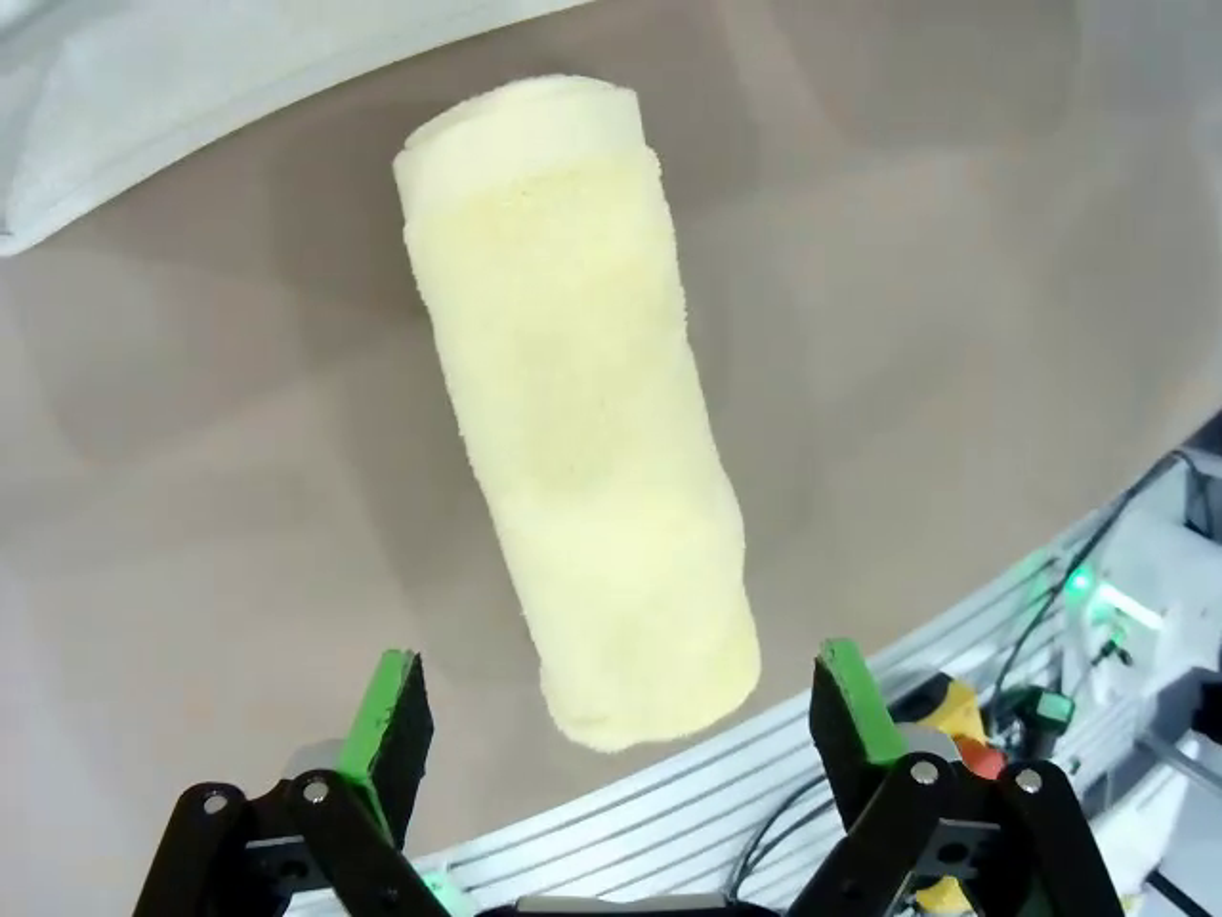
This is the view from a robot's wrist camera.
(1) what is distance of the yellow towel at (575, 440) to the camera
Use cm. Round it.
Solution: 19 centimeters
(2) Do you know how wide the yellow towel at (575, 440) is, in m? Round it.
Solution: 0.07 meters
